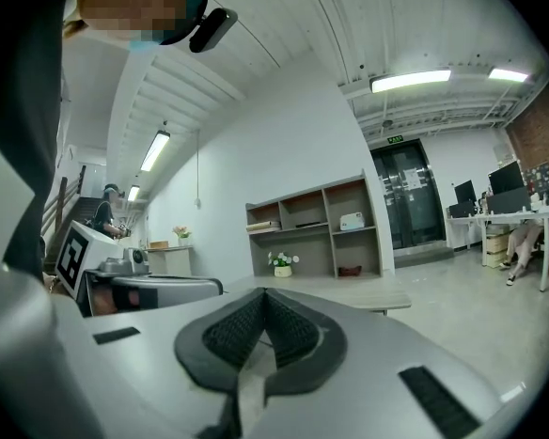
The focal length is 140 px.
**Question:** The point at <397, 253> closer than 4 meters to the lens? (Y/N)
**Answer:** Y

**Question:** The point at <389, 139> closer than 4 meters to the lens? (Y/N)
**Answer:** Y

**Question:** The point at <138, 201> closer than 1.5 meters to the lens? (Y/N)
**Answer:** N

